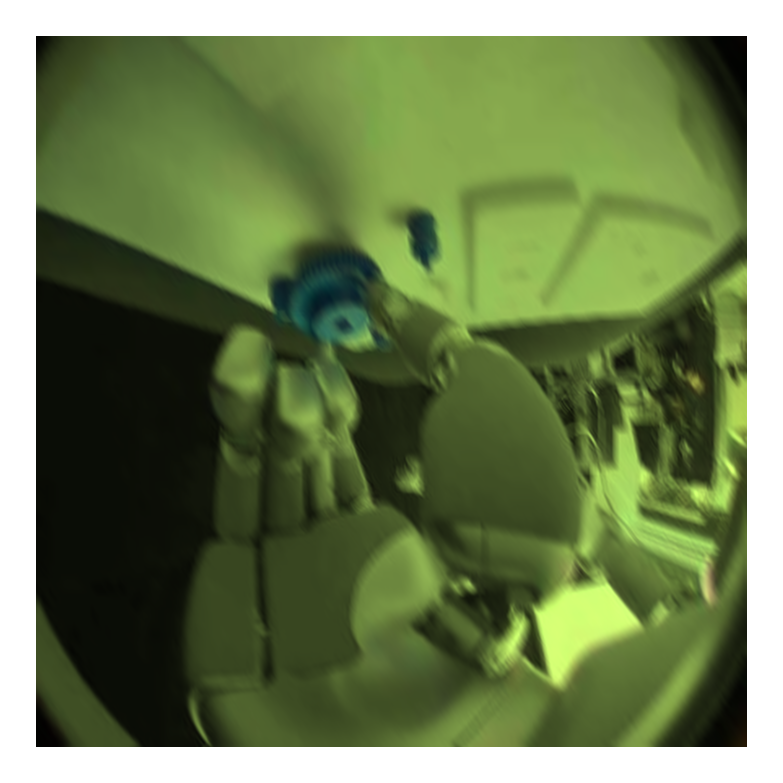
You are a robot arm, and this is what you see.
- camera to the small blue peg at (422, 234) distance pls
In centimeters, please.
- 8.8 cm
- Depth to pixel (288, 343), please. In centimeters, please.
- 27.5 cm
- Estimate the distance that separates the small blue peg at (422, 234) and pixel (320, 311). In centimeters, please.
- 6.7 cm
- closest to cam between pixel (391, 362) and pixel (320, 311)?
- pixel (320, 311)
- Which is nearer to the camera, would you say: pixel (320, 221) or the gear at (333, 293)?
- pixel (320, 221)
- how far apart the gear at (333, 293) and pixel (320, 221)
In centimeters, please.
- 3.5 cm
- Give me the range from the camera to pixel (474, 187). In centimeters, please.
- 7.4 cm
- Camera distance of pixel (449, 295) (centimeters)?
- 16.8 cm
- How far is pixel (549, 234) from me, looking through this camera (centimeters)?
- 8.4 cm
